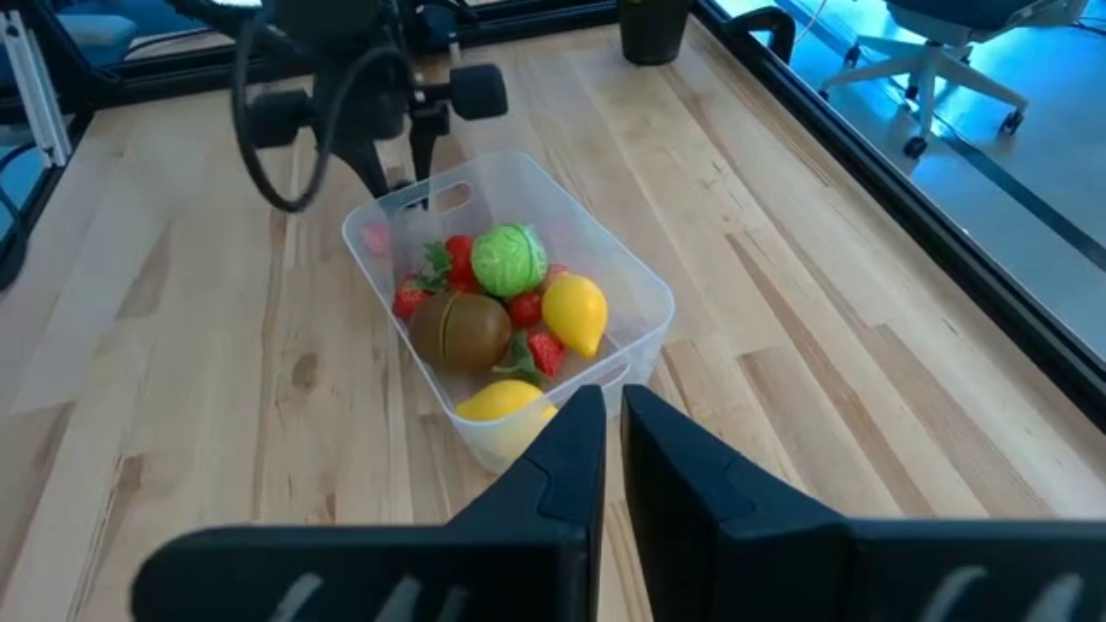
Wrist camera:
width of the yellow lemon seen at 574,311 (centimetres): 4.2
